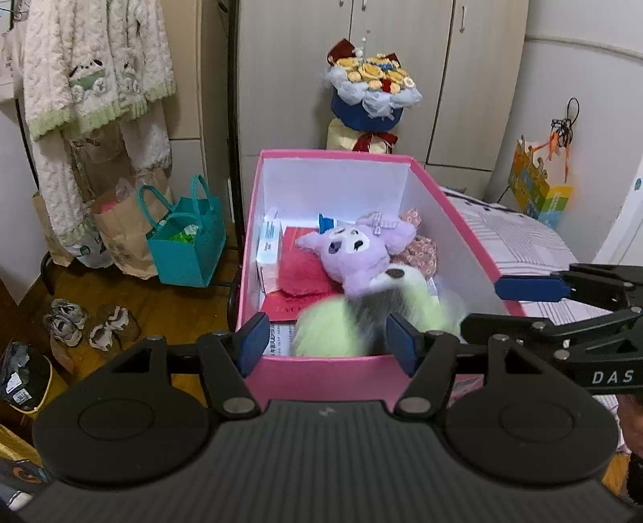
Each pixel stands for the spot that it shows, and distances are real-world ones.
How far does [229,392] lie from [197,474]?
0.027 meters

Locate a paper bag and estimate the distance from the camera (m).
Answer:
[121,233], 0.834 m

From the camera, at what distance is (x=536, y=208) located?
0.756m

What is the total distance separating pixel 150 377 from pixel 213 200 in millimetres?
1029

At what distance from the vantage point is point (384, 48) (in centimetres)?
80.9

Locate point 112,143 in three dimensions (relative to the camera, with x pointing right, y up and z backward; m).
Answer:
(-0.851, 0.421, -0.929)

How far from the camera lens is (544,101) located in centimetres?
77.6

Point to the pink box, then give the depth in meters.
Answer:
(318,382), 0.162 meters

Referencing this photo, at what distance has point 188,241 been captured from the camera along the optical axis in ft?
2.979

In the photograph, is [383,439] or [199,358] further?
[199,358]

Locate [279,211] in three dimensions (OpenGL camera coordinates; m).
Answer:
(-0.062, 0.051, -0.415)

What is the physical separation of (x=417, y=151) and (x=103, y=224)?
3.792 ft

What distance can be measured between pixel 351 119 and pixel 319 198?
0.435m

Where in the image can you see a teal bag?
(185, 246)

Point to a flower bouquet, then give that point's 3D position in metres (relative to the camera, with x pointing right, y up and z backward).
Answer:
(372, 93), at (0.118, 0.379, -0.659)

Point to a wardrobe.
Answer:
(402, 60)

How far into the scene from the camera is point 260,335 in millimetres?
124

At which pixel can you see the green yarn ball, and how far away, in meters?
(327, 330), 0.205 meters

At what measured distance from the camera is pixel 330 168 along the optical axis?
1.248 feet

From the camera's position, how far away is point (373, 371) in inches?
6.25

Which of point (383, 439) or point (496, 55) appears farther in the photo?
point (496, 55)

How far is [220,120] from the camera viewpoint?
1127mm

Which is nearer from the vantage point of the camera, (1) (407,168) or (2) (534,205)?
(1) (407,168)
